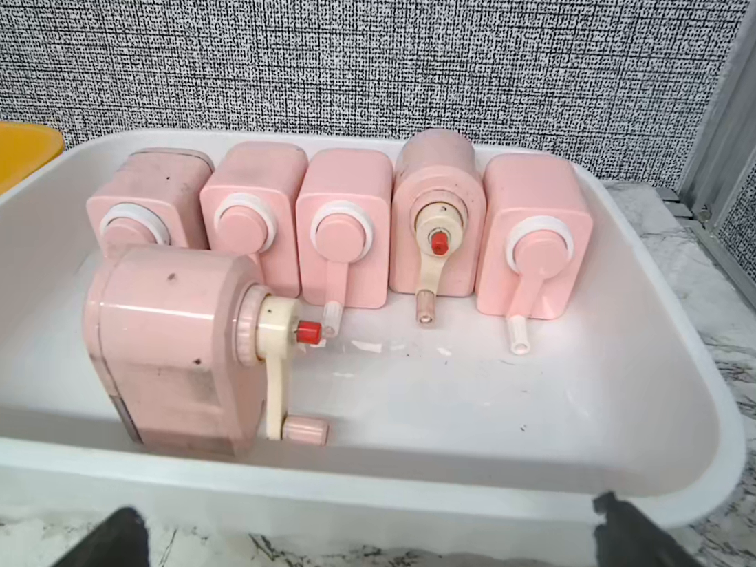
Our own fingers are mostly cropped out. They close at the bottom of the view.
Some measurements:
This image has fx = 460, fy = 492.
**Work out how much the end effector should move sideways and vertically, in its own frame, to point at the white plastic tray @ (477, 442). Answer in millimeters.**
right 52 millimeters, down 85 millimeters

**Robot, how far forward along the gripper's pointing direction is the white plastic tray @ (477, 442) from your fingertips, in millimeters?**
108 millimeters

